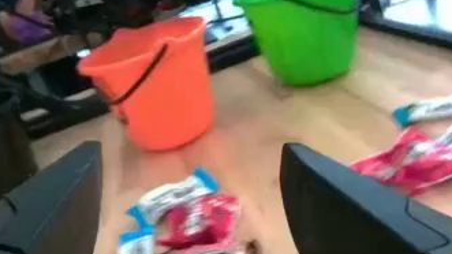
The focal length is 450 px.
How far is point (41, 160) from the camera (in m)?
0.679
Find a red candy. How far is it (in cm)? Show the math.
Pixel: (204, 219)
Endpoints: (169, 225), (239, 215)
Size in pixels = √((239 − 169)² + (225 − 215)²) = 71 px
Actual size ≈ 6.3 cm
Distance from the camera = focal length × actual size ÷ size in pixels = 450 × 6.3 ÷ 71 = 39.9 cm
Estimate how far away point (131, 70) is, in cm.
47.9
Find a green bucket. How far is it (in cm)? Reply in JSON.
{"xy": [297, 4], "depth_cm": 51.1}
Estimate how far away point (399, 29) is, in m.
0.636
